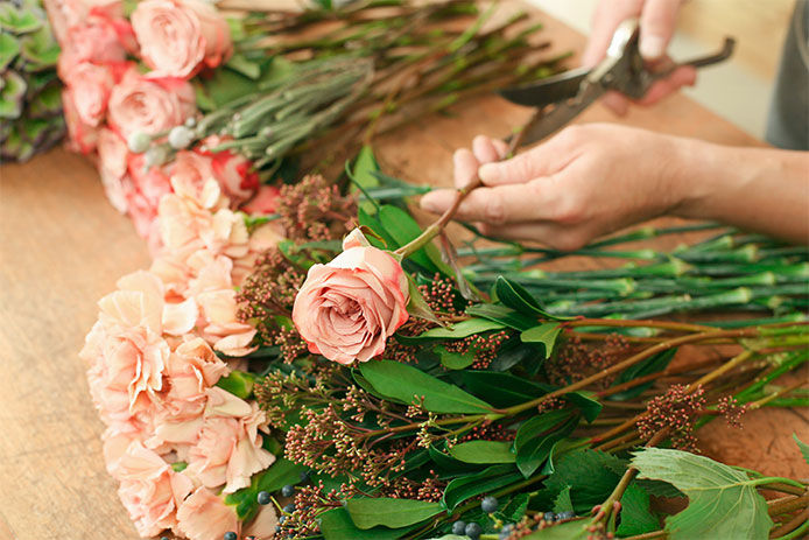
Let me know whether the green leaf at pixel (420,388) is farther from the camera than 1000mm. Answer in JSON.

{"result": false}

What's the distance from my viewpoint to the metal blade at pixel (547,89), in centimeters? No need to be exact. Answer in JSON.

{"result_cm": 78}

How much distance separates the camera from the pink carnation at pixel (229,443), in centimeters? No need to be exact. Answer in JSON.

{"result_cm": 59}

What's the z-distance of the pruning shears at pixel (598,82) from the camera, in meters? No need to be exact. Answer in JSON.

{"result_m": 0.78}

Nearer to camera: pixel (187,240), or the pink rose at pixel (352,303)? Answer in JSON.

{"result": "pink rose at pixel (352,303)"}

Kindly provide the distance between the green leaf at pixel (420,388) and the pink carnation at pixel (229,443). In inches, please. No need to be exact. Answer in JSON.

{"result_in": 4}

